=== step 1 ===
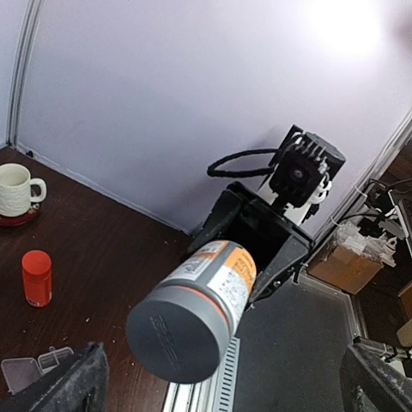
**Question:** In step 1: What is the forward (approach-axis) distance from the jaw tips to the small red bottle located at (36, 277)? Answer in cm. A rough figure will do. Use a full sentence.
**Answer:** Depth-wise, along the approach, the small red bottle located at (36, 277) lies in front of the fingers by 25 cm.

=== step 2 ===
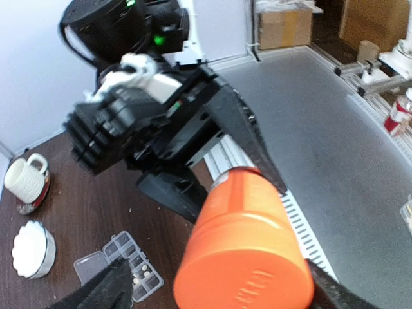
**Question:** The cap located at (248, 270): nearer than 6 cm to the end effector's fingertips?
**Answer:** Yes.

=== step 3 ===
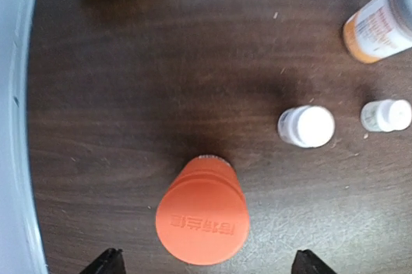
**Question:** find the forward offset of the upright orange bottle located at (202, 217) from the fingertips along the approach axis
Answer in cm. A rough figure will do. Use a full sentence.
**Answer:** The along-axis distance from the fingertips to the upright orange bottle located at (202, 217) works out to 4 cm.

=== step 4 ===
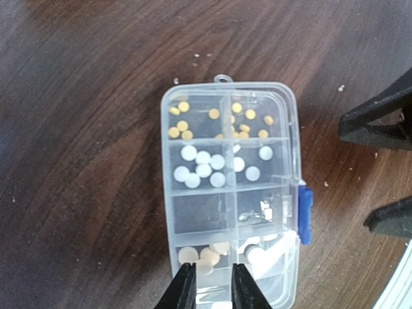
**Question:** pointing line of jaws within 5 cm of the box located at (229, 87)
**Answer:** No.

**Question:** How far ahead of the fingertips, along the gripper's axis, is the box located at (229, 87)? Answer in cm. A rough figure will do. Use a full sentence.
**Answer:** For the fingertips to be even with the box located at (229, 87), the arm must advance 6 cm.

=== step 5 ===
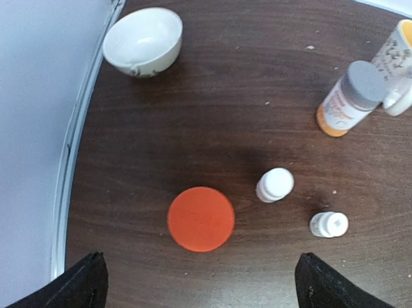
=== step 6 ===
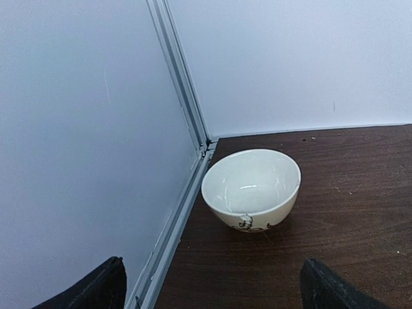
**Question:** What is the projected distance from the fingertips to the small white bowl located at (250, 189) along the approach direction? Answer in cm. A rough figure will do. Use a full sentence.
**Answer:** For the fingertips to be even with the small white bowl located at (250, 189), the arm must advance 18 cm.

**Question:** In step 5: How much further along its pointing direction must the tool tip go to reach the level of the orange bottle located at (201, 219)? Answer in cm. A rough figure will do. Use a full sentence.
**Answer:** Along where the gripper points, the separation between its tips and the orange bottle located at (201, 219) is 7 cm.

